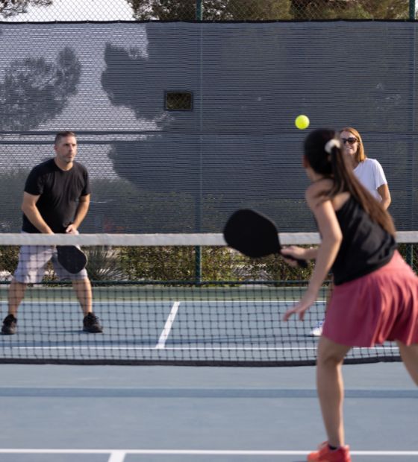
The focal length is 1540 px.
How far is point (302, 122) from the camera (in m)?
13.568
